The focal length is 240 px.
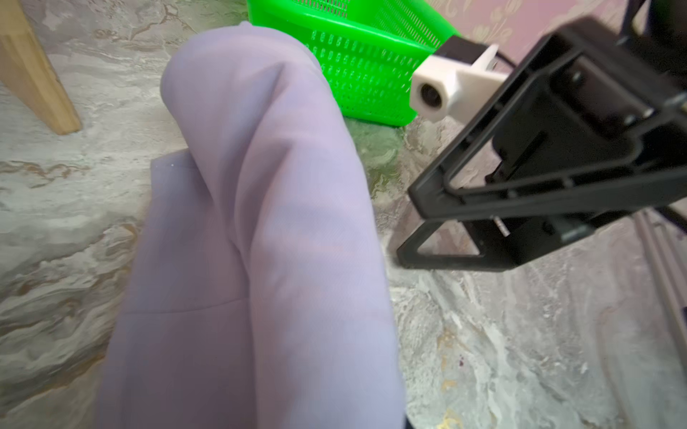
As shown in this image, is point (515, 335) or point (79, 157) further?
point (515, 335)

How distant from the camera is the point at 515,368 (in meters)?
0.17

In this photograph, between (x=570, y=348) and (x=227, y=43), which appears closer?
(x=227, y=43)

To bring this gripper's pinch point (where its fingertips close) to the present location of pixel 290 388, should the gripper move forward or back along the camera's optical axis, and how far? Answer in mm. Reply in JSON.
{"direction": "back", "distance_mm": 30}

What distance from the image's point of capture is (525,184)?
91mm

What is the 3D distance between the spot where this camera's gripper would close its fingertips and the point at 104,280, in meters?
0.13

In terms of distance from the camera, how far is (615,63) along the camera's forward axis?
89 millimetres

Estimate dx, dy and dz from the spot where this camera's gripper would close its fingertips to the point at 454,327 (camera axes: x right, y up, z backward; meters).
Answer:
(0.082, -0.029, -0.079)

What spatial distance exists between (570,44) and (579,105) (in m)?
0.02

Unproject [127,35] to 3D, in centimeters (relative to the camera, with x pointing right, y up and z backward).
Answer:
(-22.3, 17.2, -25.2)

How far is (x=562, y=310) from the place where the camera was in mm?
220

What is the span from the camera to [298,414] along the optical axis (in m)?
0.06

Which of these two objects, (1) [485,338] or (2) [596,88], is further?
(1) [485,338]

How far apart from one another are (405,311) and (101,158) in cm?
23.1

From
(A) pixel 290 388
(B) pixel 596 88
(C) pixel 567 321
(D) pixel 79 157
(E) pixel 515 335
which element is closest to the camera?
(A) pixel 290 388

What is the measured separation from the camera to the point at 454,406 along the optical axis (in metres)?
0.14

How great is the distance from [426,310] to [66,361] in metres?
0.19

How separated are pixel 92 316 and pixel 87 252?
3.5 centimetres

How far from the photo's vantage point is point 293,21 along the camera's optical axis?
0.18m

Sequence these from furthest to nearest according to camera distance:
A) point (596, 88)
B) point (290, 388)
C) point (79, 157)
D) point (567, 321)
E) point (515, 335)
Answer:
point (567, 321) > point (515, 335) > point (79, 157) > point (596, 88) > point (290, 388)

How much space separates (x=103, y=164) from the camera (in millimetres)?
162

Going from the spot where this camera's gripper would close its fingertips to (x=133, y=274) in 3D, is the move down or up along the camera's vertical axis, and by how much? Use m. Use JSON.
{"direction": "up", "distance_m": 0.019}

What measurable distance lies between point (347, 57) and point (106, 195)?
0.663 ft

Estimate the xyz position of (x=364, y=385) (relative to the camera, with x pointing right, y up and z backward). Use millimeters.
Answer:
(7, -46, -68)

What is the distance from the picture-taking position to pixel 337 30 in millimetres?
189

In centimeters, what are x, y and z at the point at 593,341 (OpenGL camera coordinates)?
(22.0, -10.7, -21.0)

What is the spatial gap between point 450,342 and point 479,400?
1.26 inches
